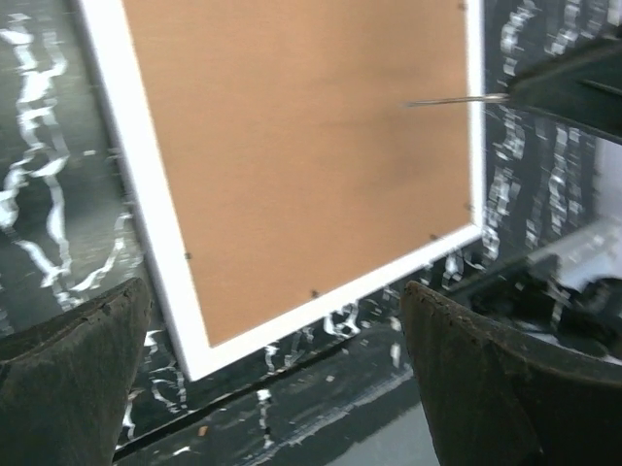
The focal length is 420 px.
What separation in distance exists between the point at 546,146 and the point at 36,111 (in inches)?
22.61

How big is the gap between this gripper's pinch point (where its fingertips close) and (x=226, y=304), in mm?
161

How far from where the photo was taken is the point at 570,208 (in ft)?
2.11

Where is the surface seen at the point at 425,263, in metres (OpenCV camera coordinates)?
(0.111, 0.030, 0.419)

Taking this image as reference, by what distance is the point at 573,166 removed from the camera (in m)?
0.62

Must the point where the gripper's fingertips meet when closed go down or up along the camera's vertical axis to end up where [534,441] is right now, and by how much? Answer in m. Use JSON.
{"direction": "down", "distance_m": 0.017}

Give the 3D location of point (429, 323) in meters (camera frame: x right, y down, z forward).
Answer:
(0.034, 0.026, 0.124)

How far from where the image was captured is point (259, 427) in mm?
368

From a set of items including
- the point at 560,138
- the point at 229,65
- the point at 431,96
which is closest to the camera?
the point at 229,65

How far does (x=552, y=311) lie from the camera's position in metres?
0.52

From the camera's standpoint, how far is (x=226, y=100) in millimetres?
273

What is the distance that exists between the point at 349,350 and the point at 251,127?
9.59 inches

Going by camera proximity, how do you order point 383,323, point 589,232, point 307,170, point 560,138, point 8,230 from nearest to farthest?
point 8,230 → point 307,170 → point 383,323 → point 560,138 → point 589,232

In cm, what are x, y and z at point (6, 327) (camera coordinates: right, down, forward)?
(-18.2, 5.7, 23.6)

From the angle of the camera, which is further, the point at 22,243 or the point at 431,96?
the point at 431,96

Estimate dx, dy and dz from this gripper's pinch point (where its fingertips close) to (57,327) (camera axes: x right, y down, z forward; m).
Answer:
(-0.045, 0.003, -0.057)

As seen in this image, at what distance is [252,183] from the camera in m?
0.29

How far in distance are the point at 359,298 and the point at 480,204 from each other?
17.0 centimetres

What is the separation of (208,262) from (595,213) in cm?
66.6

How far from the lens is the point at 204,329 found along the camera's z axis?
0.955ft

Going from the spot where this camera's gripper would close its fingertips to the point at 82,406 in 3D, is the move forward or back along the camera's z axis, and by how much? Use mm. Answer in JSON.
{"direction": "back", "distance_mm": 54}

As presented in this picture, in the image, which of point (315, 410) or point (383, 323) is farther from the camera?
point (383, 323)

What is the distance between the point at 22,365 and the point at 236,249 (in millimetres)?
225

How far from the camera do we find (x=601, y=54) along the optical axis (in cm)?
22.9

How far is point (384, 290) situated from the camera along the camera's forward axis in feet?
1.41

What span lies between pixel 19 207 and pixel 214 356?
0.519ft
